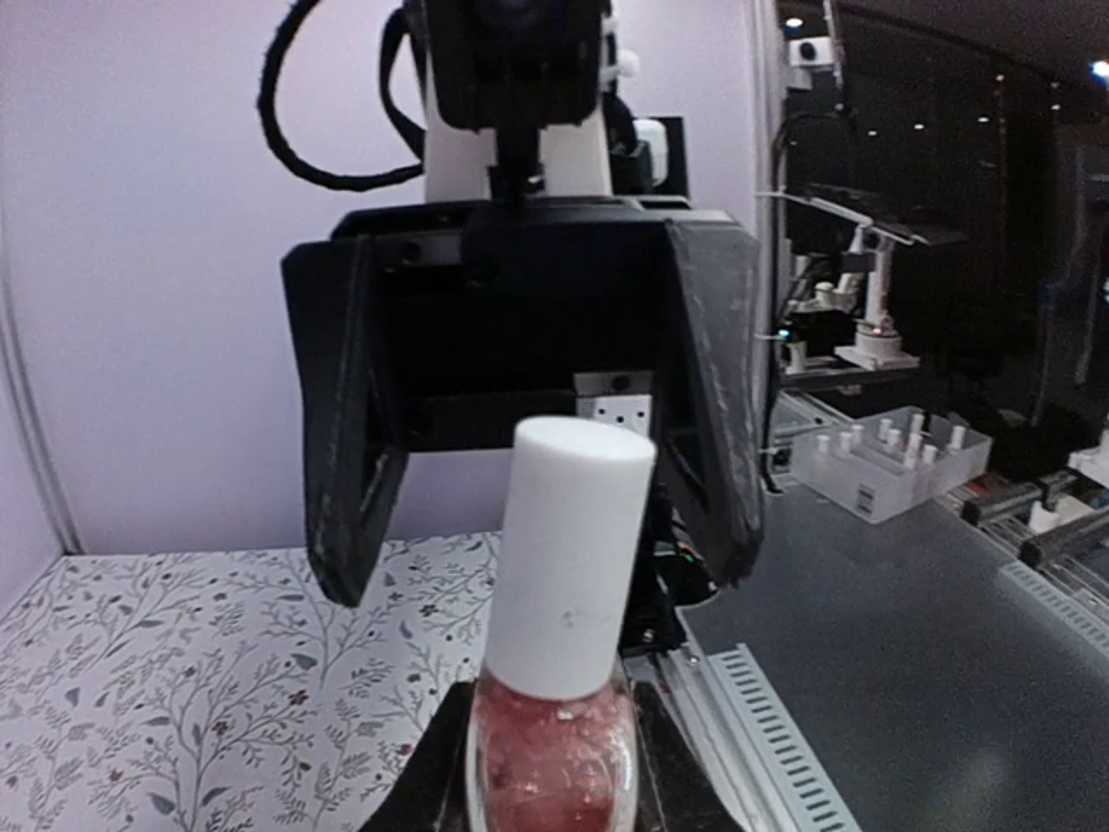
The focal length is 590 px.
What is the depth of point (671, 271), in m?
0.13
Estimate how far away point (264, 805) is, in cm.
32.6
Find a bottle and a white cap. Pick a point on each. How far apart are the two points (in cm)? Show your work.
Bottle: at (551, 767), depth ≈ 6.1 cm
White cap: at (579, 484), depth ≈ 5.9 cm
Gap across the image ≈ 3.5 cm
Depth gap = 6.1 − 5.9 = 0.2 cm
Straight-line distance = √(gap across the image² + depth gap²) = √(3.5² + 0.2²) = 3.5 cm
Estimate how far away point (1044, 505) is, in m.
0.58
